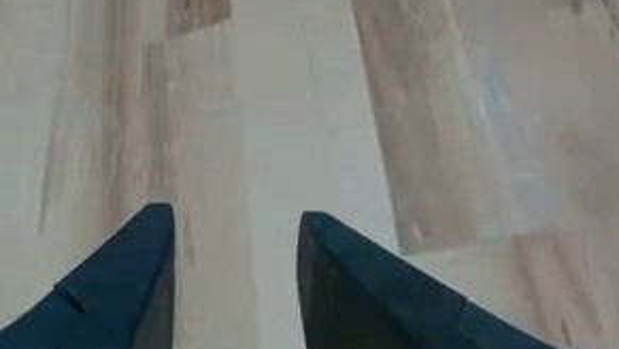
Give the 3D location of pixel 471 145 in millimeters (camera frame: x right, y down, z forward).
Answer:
(47, -9, 218)

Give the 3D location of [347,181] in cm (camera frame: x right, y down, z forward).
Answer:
(1.1, 0.2, 22.6)

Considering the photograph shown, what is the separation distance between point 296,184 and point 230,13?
0.082 m

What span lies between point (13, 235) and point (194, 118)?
3.47 inches

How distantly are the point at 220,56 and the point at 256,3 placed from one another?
0.026 metres

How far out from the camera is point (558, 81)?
0.217m

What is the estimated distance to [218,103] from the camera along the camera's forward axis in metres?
0.255

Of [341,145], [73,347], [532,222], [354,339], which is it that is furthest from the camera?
[341,145]

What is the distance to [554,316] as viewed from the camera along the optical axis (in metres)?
0.193

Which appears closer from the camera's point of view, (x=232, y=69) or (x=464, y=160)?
(x=464, y=160)

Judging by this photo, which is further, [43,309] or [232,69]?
[232,69]

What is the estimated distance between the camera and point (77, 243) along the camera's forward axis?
9.87 inches

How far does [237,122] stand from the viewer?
249mm

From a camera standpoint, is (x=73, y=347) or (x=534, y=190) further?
(x=534, y=190)

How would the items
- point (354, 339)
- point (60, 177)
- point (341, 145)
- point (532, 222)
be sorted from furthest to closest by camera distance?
point (60, 177)
point (341, 145)
point (532, 222)
point (354, 339)

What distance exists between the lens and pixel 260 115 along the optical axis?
247 mm

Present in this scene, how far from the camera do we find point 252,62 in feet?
0.844

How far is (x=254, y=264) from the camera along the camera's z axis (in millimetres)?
225

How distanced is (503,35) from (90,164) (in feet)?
0.511

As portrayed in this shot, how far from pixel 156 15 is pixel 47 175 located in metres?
0.082

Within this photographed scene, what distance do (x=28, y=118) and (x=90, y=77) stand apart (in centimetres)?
3.4

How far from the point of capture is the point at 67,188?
0.263 metres

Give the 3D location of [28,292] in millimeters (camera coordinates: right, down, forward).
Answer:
(-106, 45, 248)
